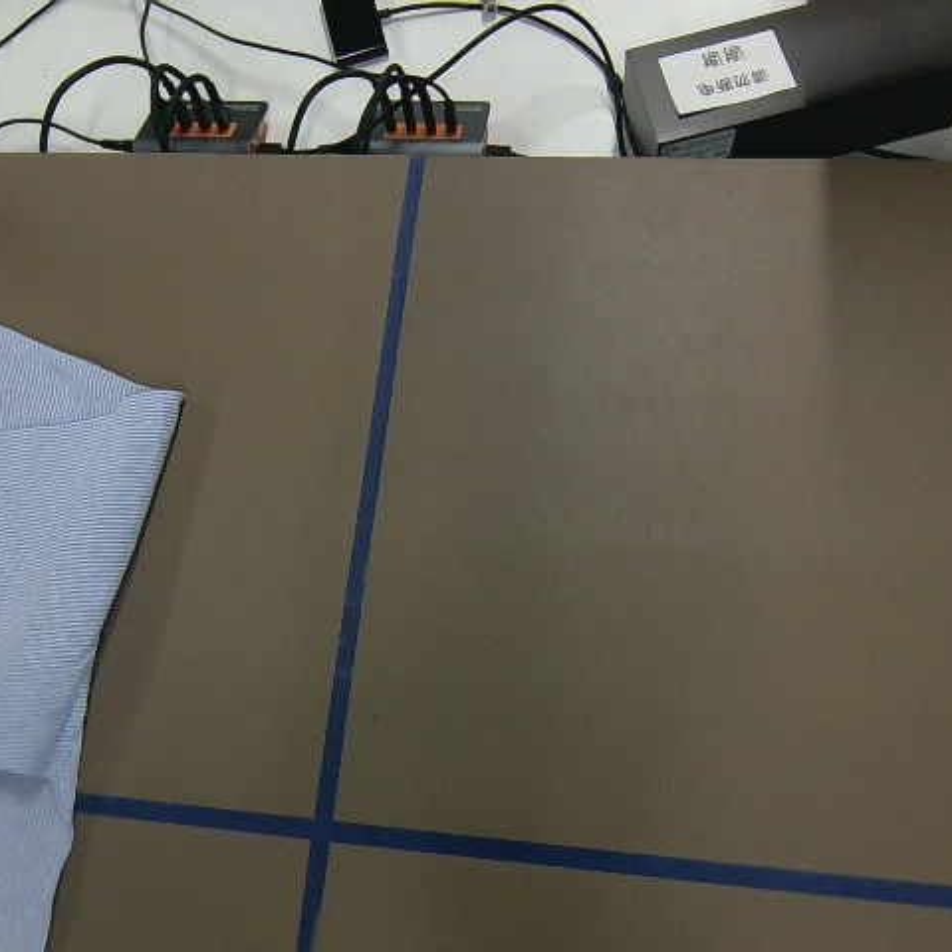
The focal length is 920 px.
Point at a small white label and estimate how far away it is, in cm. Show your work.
Pixel: (734, 70)
Edges: (670, 88), (785, 57)
Size in the image = √((785 − 670)² + (88 − 57)²) = 119 px
Actual size ≈ 7.9 cm
Depth = focal length × actual size ÷ size in the image = 920 × 7.9 ÷ 119 = 61.1 cm
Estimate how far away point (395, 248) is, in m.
0.560
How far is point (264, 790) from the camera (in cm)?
47.2
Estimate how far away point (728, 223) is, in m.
0.540
